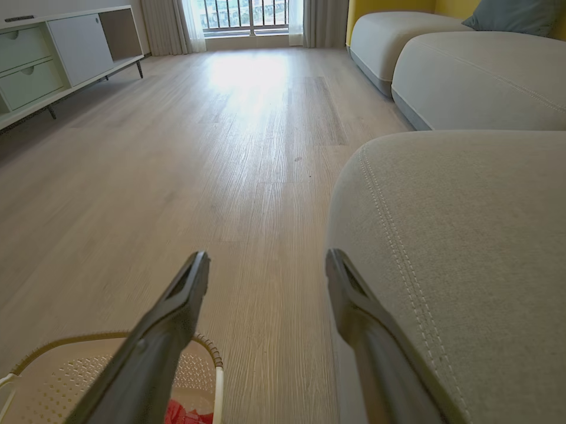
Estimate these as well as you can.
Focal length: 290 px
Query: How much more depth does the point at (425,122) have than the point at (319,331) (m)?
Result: 0.507 metres
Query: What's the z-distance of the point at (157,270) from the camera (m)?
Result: 0.682 metres
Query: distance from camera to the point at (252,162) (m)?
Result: 1.095 metres
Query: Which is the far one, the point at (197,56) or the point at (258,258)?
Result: the point at (197,56)
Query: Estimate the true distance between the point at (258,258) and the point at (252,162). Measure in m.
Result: 0.493 metres
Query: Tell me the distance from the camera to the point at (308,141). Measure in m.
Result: 1.213 metres
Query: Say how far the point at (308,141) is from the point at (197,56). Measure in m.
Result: 2.267 metres
